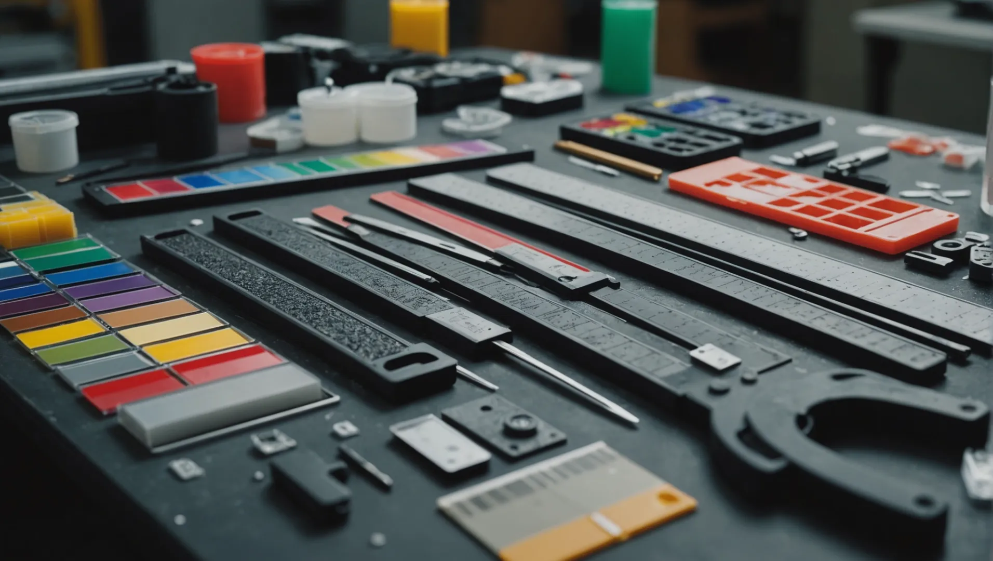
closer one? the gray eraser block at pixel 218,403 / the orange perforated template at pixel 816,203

The gray eraser block.

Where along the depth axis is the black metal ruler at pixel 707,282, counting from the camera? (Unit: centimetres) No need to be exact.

74 cm.

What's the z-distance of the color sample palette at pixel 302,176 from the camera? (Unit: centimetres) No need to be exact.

91 cm.

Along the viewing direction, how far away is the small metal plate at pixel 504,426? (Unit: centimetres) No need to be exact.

62 cm.

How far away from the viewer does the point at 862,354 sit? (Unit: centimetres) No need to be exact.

67 cm.

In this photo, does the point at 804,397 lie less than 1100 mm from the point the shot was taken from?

Yep.

